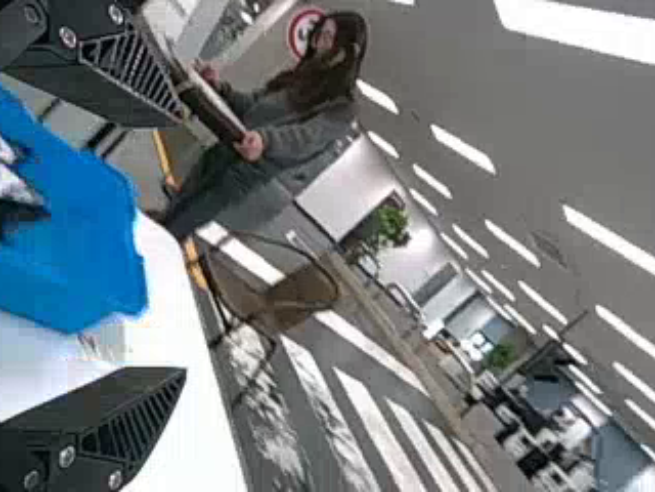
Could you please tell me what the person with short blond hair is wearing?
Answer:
The person's hair is actually long and dark, and they are wearing a grey top.
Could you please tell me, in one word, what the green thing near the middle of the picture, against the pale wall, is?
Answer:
Plant
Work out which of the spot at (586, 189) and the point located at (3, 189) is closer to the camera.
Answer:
The point located at (3, 189).
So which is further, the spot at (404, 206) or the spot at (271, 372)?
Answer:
The spot at (404, 206).
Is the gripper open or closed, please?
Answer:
It is open.
